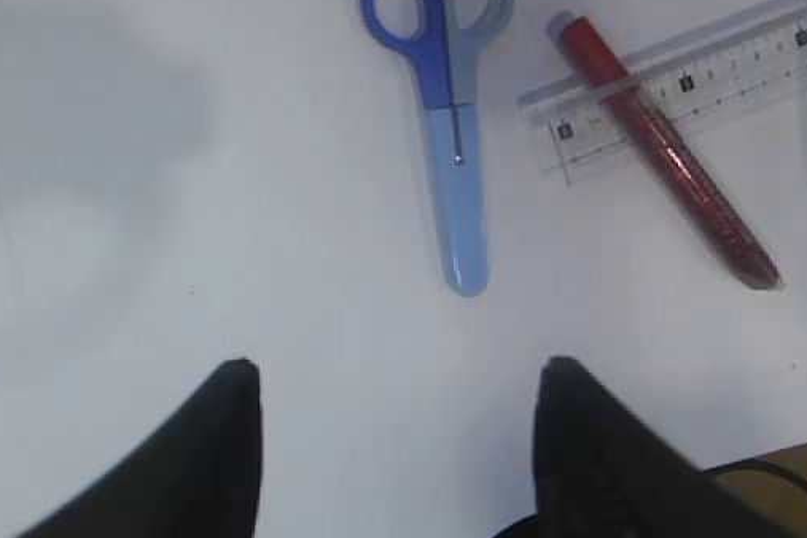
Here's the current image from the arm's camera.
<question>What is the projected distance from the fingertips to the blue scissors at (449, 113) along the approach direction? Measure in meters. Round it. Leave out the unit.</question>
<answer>0.16</answer>
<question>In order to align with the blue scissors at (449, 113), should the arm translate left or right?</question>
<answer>right</answer>
